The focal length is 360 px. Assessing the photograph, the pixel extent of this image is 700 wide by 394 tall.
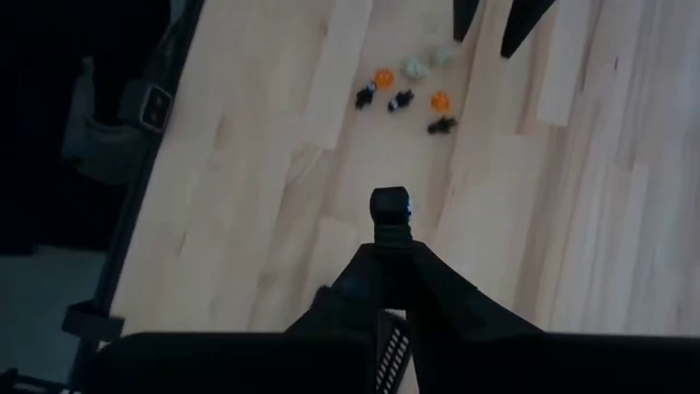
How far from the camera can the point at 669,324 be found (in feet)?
1.429

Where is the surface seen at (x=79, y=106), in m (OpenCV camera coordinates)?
(-0.308, -0.105, 0.399)

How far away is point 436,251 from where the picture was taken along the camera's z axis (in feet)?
1.384

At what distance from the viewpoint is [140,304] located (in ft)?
1.281

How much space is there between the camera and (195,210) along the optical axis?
1.324ft

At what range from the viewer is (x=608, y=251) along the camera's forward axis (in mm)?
438

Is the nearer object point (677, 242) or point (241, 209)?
point (241, 209)

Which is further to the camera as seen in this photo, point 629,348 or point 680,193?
point 680,193

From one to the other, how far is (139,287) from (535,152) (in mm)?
491

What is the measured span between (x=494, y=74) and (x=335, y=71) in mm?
200

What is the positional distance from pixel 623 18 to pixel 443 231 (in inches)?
14.77

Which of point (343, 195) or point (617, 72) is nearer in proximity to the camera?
point (343, 195)

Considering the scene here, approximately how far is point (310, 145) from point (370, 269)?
0.348 meters

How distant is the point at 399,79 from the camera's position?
0.435 metres

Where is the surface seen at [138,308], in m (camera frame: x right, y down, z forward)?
(-0.235, 0.120, 0.390)

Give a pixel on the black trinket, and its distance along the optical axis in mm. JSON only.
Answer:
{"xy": [389, 201], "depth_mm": 105}

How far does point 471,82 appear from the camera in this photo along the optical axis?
0.442 m

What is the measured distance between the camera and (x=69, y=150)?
0.394 meters
